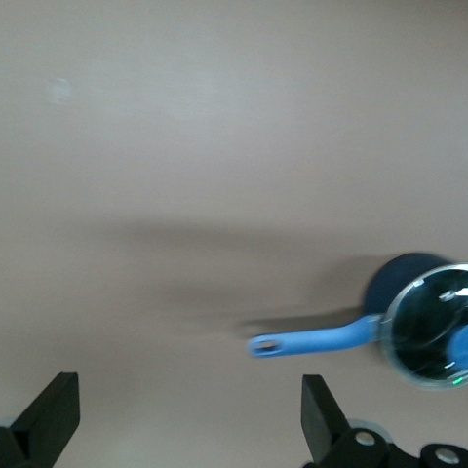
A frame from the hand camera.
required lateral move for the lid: right
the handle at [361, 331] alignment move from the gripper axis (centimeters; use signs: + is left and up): (-19.3, -8.2)
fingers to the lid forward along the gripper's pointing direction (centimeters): 29.1
